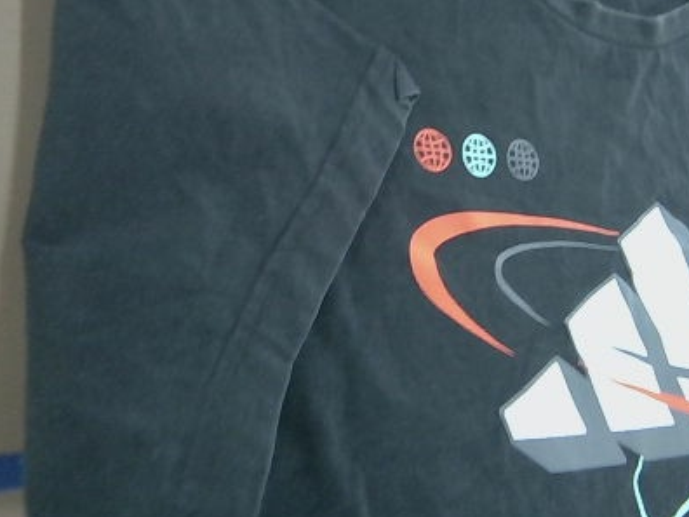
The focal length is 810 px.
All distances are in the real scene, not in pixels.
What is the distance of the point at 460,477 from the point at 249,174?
0.133 meters

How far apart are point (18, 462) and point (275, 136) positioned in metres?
0.127

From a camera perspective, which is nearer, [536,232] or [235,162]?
[235,162]

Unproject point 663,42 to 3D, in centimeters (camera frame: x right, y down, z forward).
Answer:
(15.8, -10.7, 38.8)

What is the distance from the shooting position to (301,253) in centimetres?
27.5

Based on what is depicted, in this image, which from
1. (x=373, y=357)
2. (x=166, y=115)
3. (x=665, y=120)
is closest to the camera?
(x=166, y=115)

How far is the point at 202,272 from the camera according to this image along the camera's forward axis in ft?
0.832

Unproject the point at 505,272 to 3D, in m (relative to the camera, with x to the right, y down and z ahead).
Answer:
(0.065, 0.006, 0.324)

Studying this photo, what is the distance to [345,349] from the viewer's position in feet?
0.930

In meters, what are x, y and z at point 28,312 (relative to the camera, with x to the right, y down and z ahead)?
(-0.088, 0.015, 0.231)

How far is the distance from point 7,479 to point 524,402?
0.185 metres

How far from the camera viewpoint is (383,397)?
0.287 m

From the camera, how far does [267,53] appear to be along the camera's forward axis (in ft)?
0.922

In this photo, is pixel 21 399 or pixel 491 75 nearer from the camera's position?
pixel 21 399

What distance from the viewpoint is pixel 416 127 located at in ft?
1.026

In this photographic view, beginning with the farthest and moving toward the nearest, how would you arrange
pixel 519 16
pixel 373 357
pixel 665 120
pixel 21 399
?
pixel 665 120 → pixel 519 16 → pixel 373 357 → pixel 21 399

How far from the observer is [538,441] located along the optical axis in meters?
0.319

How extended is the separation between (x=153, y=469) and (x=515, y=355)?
15.2 cm

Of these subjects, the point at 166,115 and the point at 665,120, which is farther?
the point at 665,120

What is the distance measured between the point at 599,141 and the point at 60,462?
260 mm

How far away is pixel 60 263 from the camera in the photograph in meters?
0.236

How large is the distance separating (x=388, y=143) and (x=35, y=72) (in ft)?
0.407

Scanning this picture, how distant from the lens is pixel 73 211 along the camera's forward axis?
0.242 meters
